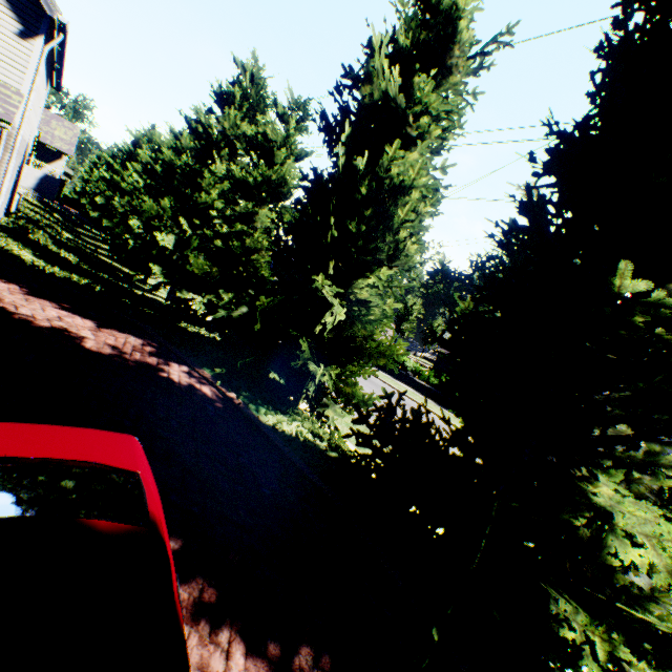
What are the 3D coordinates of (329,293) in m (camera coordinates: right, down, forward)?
(-0.14, -0.87, 6.89)

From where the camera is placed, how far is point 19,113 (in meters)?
10.2

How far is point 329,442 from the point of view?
20.4 ft

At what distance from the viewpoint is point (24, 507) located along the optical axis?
153 centimetres

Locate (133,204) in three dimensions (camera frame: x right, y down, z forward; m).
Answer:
(-14.05, -9.16, 23.36)

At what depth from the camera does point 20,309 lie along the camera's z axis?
19.6ft

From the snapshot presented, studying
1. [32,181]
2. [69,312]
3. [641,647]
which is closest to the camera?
[641,647]

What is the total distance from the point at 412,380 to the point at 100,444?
24.9 meters

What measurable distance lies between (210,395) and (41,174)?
56069 mm

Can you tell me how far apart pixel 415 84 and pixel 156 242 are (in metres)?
13.2

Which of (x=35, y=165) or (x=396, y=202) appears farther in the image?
(x=35, y=165)

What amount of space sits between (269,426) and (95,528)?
479 cm

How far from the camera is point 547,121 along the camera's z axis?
495 cm

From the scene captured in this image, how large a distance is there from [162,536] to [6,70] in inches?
578

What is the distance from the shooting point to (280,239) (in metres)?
8.77

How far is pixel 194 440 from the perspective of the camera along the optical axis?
487cm

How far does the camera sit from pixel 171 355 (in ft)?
23.1

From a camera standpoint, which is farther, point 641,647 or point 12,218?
point 12,218

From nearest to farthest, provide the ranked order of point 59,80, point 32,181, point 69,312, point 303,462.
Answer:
1. point 303,462
2. point 69,312
3. point 59,80
4. point 32,181

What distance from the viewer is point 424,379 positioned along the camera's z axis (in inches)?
1018

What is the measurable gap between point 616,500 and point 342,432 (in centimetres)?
867

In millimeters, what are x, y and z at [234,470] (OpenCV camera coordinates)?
(-1410, 1878, 4676)

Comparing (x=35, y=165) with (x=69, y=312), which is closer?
(x=69, y=312)
